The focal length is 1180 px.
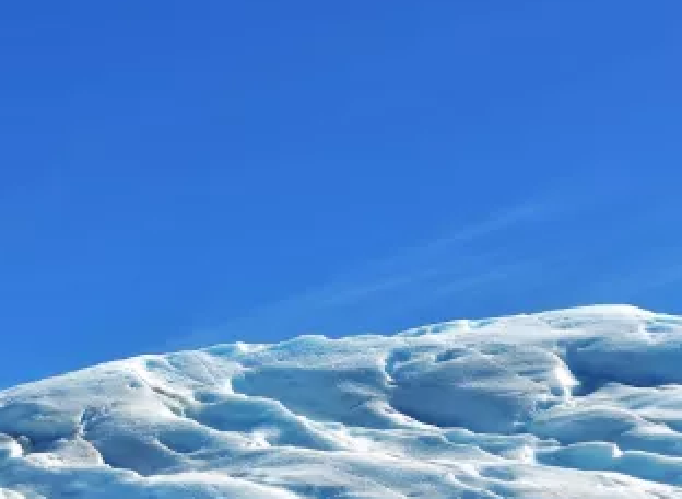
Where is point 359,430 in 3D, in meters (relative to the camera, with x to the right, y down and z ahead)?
(1.14, 11.16, 72.85)

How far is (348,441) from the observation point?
6916cm

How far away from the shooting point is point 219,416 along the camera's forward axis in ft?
247

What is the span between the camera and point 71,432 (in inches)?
2943

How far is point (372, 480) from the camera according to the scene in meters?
55.9

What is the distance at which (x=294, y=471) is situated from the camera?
187 feet

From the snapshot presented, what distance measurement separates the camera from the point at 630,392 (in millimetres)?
76989

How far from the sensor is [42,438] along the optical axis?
7436 centimetres

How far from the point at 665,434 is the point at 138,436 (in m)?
30.5

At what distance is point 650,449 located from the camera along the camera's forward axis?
66007mm

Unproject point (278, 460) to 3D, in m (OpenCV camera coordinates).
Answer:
(-3.19, 10.90, 60.39)

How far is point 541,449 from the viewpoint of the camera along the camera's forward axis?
2634 inches

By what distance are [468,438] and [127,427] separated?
2104 cm

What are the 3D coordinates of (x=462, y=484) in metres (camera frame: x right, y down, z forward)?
(5.67, 11.04, 55.55)
